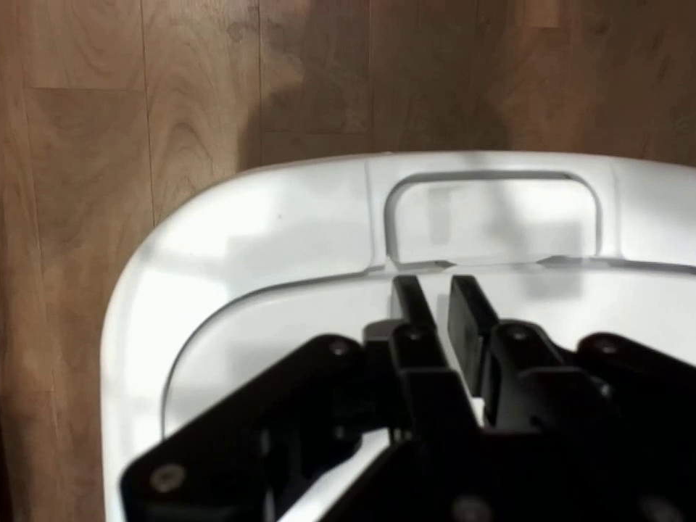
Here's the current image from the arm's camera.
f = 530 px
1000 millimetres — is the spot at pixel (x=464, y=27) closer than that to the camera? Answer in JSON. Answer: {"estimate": true}
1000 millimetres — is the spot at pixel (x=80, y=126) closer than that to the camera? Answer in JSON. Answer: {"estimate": true}
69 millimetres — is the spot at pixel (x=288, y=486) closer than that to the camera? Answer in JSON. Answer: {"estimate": false}
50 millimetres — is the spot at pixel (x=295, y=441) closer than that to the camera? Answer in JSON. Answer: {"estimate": false}
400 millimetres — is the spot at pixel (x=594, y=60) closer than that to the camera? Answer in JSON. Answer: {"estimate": false}
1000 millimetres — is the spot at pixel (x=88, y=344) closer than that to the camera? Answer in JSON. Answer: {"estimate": true}
